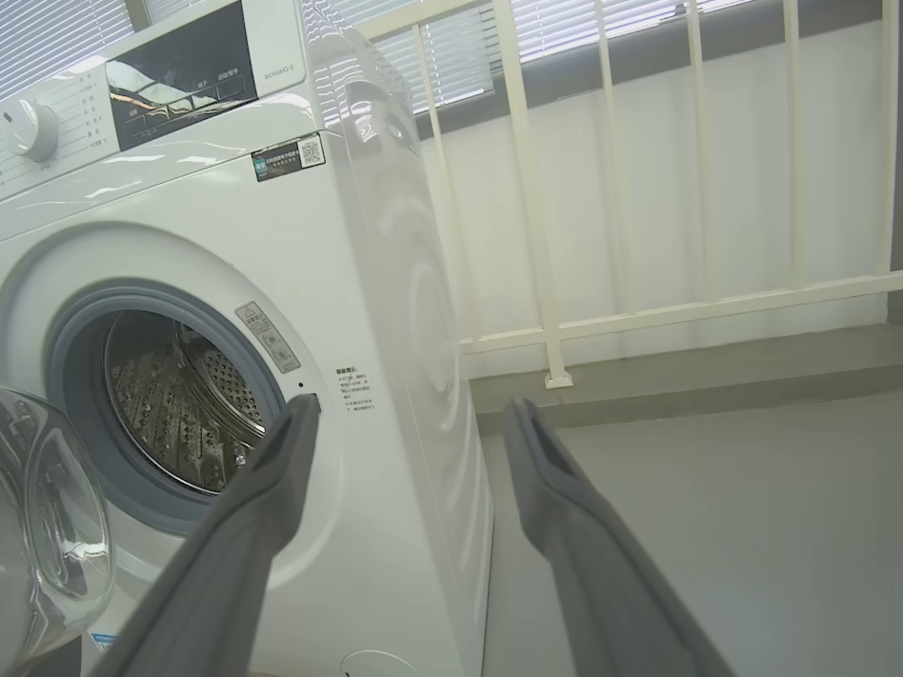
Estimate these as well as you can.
[request] Please work out how wide the control panel is.
[reply] 3.1 inches.
[request] For the log: distance between the control panel and the low kerb?
[reply] 53.1 inches.
[request] If you measured from the camera, would the control panel or the white railing be closer?
[reply] The control panel.
